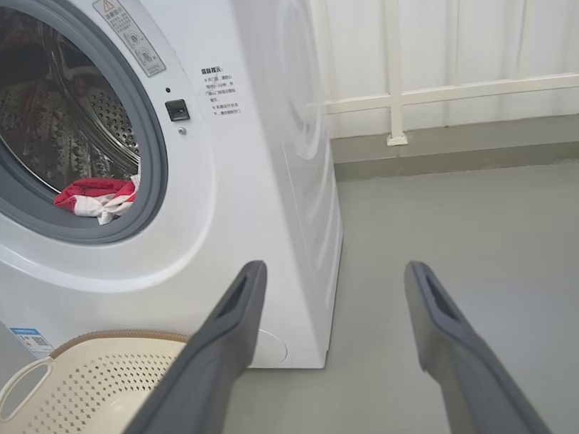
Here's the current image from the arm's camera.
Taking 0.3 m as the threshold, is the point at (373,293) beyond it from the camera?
yep
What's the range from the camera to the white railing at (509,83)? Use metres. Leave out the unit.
0.923
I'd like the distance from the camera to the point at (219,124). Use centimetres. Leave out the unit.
34.9
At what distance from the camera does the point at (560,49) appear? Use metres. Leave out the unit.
0.875
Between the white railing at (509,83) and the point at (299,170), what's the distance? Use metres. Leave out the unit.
0.839
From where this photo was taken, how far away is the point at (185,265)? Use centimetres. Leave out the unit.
46.4
